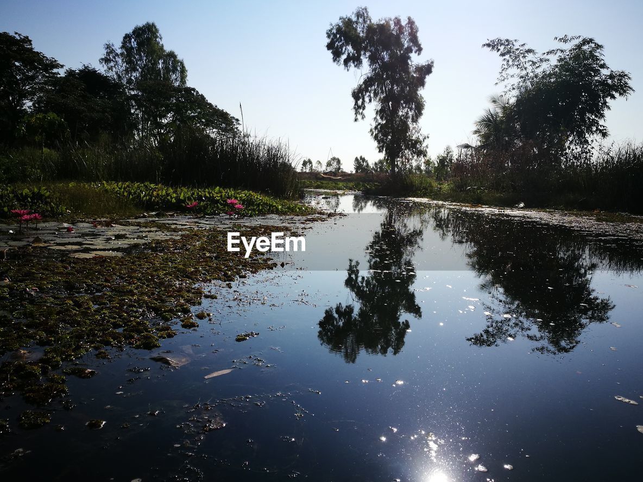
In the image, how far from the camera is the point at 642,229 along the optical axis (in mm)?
7388

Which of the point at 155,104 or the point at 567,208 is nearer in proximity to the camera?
the point at 567,208

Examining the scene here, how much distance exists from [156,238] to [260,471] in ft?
12.4

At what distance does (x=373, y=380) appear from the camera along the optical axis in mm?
1758

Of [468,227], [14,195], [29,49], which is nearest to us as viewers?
[14,195]

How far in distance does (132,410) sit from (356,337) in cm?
122

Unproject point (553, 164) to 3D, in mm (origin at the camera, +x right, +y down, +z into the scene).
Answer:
(7926, -2605, 13846)

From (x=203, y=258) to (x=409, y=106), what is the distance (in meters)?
21.2

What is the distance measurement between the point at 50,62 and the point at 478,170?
2540 centimetres

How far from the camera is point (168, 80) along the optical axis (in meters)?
29.7

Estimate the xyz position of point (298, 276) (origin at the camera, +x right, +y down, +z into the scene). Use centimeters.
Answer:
(-20, 32, 354)

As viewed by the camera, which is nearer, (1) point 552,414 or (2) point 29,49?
(1) point 552,414

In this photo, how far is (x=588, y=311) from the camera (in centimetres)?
288

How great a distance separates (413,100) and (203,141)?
15526 millimetres

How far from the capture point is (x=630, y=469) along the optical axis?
1243 mm

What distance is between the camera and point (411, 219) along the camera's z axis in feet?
29.3

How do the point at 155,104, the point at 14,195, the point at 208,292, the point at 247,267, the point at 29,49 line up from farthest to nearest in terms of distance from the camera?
the point at 155,104 > the point at 29,49 > the point at 14,195 > the point at 247,267 > the point at 208,292

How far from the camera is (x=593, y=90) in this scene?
1978 centimetres

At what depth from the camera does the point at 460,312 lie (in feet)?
9.01

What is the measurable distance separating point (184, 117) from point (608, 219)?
86.8 feet

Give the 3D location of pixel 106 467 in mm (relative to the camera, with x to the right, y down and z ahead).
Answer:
(-620, 654, 1139)

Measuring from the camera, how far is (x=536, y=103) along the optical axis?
66.9 feet

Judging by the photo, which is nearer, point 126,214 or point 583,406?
point 583,406
